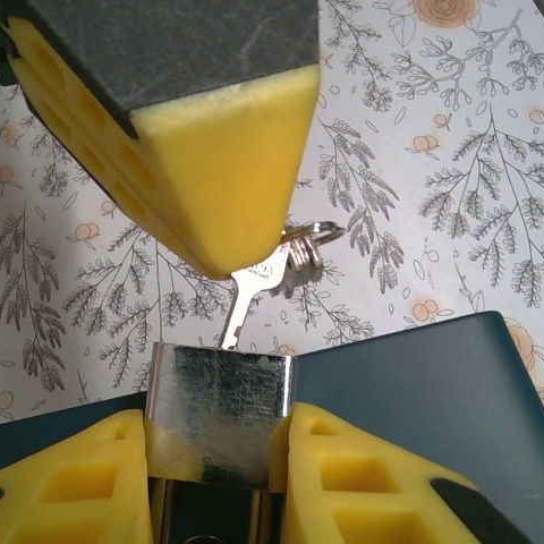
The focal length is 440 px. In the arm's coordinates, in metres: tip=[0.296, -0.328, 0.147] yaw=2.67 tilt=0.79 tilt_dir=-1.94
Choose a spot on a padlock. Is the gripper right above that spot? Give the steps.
Padlock: at (221, 402)
Spot straight below the gripper: (216, 434)
Gap right in the image ≈ 0.003 m
Gap up in the image ≈ 0.006 m
Image right, in the arm's axes = (cos(yaw), sin(yaw)) = (cos(2.67), sin(2.67)) = (-0.891, 0.454)
Image up, in the arm's axes = (-sin(yaw), cos(yaw)) = (-0.454, -0.891)
Move = gap right × image right + gap up × image up = 0.003 × (-0.891, 0.454) + 0.006 × (-0.454, -0.891) = (-0.005, -0.004) m
New position = tip + move = (0.296, -0.328) + (-0.005, -0.004) = (0.291, -0.332) m
Length of the move = √((-0.005)² + (-0.004)²) = 0.006 m
Lined up (within 0.02 m)? 0.006 < 0.02, so yes
